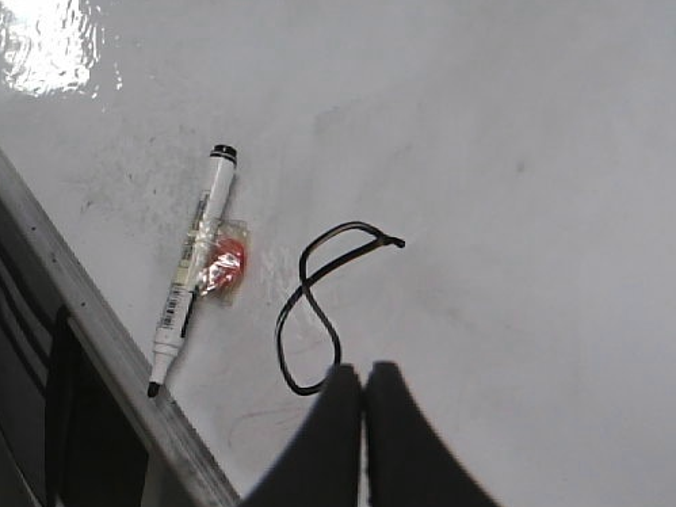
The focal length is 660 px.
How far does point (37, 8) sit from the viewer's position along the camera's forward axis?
53.4cm

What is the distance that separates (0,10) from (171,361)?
372mm

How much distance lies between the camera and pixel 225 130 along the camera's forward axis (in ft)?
1.336

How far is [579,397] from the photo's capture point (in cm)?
27.4

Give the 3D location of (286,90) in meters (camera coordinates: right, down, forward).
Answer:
(-0.031, -0.098, 0.399)

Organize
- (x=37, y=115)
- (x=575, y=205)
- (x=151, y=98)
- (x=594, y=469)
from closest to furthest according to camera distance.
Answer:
(x=594, y=469), (x=575, y=205), (x=151, y=98), (x=37, y=115)

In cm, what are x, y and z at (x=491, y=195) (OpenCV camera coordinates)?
(7.5, -2.8, 32.1)

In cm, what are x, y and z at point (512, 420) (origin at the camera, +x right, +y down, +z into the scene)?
(7.4, 7.1, 28.2)

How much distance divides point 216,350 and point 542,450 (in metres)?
0.172

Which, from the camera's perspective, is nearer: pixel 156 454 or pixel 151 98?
pixel 156 454

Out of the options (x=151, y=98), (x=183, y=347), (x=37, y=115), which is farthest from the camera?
(x=37, y=115)

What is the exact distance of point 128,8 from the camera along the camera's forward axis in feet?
1.596

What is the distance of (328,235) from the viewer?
0.351 meters

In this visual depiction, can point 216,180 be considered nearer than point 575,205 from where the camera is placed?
No

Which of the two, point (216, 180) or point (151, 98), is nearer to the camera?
point (216, 180)

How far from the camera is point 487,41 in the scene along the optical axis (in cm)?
35.3

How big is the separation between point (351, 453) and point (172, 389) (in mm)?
287

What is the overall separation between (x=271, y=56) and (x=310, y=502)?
1.221 feet

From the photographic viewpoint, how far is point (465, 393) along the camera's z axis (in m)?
0.294

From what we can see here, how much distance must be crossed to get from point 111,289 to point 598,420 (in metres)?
0.274

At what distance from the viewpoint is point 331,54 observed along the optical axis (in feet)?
1.294

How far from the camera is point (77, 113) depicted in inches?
18.40

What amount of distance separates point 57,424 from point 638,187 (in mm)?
523
